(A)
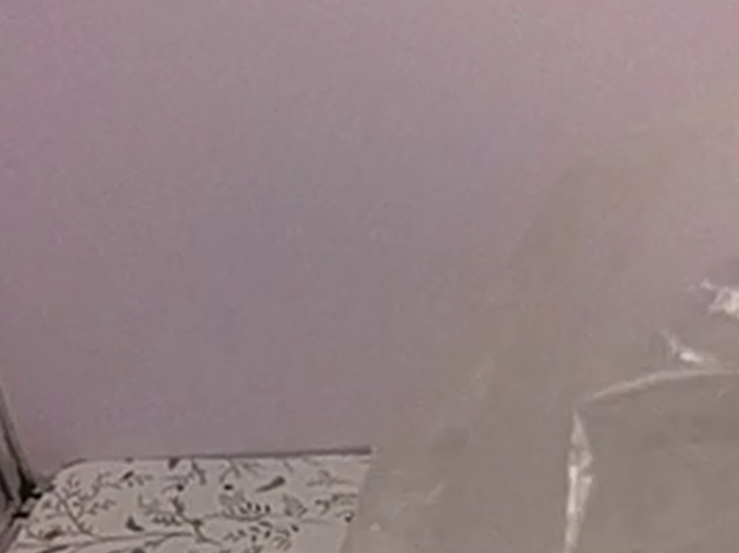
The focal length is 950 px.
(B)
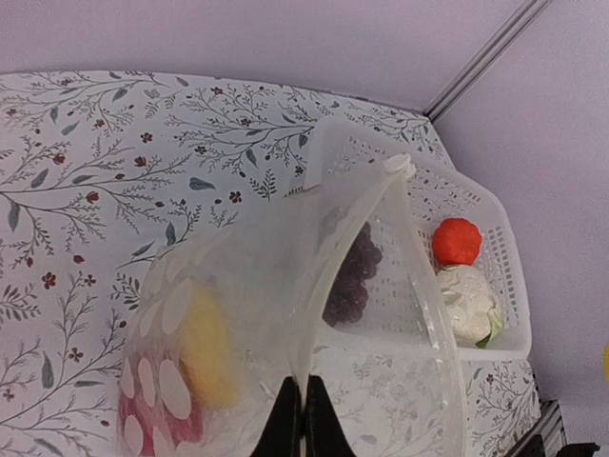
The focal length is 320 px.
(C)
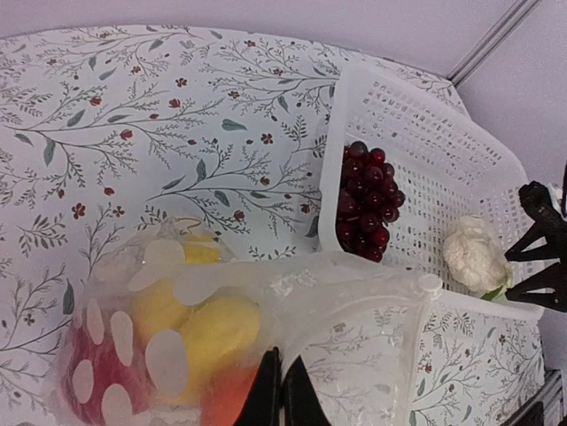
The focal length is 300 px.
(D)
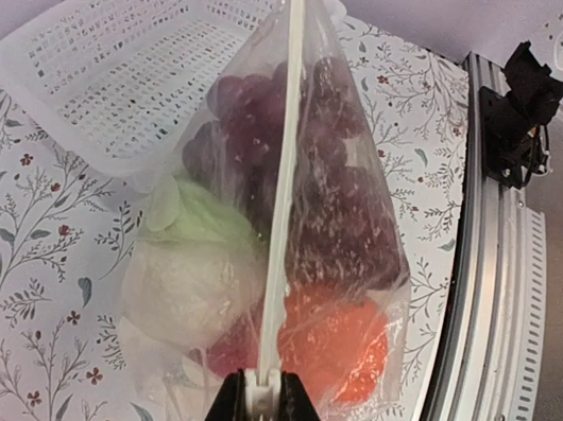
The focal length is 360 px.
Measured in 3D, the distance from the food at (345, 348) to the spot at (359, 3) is 62.7 cm.
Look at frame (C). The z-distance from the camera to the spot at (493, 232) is 33.7 cm.
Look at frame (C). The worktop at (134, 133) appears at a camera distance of 31.7 cm.
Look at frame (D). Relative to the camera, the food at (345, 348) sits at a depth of 15.3 cm.
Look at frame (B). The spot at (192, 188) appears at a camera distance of 36.8 cm.
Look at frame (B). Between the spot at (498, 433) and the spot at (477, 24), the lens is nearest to the spot at (498, 433).
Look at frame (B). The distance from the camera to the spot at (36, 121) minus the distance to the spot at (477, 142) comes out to -33.3 cm.
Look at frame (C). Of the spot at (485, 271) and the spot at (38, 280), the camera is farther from the spot at (485, 271).
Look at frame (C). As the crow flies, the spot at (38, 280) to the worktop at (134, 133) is 19.5 cm.
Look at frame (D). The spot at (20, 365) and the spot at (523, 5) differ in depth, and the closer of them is the spot at (20, 365).
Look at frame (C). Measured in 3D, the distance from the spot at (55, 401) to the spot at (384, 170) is 41.6 cm.
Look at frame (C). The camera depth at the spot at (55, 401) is 18.7 cm.
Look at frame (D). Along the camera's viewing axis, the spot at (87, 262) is 29.5 cm out.
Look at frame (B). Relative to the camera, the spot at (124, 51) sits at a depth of 38.8 cm.
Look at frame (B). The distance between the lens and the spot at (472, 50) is 56.8 cm.
